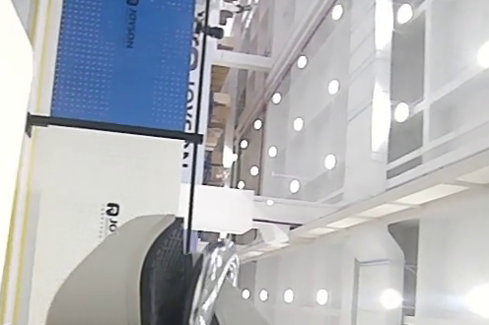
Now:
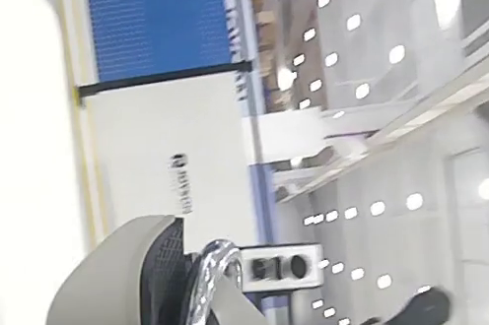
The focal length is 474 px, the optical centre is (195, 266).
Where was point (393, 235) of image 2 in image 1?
[298, 324]
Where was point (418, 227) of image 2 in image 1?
[321, 321]
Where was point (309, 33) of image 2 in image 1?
[257, 123]
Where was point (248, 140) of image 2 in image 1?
[183, 205]
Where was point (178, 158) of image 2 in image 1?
[112, 206]
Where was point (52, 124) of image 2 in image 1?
[6, 150]
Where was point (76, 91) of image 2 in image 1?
[27, 118]
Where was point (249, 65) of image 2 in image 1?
[199, 137]
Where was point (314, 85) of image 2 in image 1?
[253, 170]
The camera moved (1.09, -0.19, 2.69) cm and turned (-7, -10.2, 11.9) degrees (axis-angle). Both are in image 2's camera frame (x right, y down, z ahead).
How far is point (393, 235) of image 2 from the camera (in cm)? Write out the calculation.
In image 1: (298, 324)
Lens distortion: small
With the camera's turn undone = (298, 324) rotated by (7, 10.2, -11.9) degrees = (394, 235)
Disparity in x = 394 - 393 = 1 px, too small to triangulate
Estimated depth: about 628.3 cm
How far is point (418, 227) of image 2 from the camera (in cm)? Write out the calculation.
In image 1: (321, 321)
Lens distortion: small
With the camera's turn undone = (321, 321) rotated by (7, 10.2, -11.9) degrees = (419, 227)
Disparity in x = 419 - 418 = 1 px, too small to triangulate
Estimated depth: about 588.0 cm
